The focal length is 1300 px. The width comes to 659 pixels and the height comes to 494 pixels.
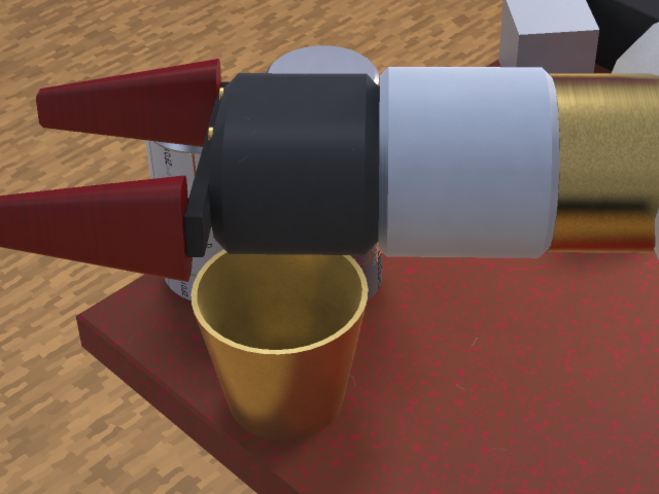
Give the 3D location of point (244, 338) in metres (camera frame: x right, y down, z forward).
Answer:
(-0.048, 0.051, 0.728)

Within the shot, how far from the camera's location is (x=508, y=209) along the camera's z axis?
432 mm

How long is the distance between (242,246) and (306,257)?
27.1 centimetres

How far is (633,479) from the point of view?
2.224 feet

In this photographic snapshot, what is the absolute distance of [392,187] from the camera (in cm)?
43.0

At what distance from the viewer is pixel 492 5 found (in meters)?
2.526

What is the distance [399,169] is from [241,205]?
5.3 centimetres

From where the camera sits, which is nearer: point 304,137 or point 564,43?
point 304,137

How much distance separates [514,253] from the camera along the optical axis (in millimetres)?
451

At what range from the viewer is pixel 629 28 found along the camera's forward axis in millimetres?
935

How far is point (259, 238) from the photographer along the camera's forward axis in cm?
43.4

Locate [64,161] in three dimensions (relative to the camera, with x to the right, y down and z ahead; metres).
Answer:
(-0.444, -0.144, 2.170)

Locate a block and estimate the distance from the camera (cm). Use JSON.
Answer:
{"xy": [549, 35], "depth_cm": 90.6}

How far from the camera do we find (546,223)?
435 mm

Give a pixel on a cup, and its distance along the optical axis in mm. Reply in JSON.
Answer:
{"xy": [281, 320], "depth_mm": 733}

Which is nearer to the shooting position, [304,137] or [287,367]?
[304,137]

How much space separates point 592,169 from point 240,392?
29.9 centimetres

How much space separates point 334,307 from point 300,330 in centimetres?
3.3
